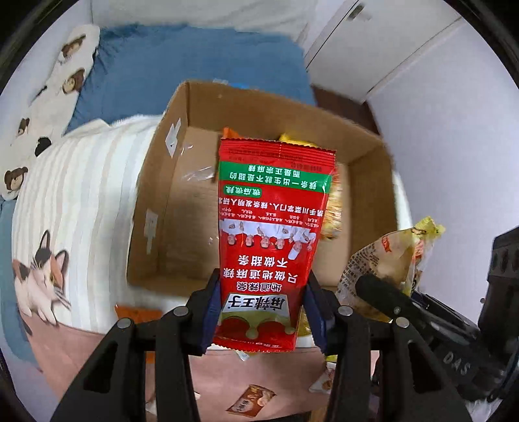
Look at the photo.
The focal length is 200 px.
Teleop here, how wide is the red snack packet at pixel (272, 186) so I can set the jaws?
Roughly 0.047 meters.
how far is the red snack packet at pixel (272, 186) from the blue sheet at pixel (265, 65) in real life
Roughly 0.959 meters.
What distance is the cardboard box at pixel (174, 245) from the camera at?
Roughly 0.260 meters.
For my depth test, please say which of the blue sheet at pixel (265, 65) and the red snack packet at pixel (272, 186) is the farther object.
The blue sheet.
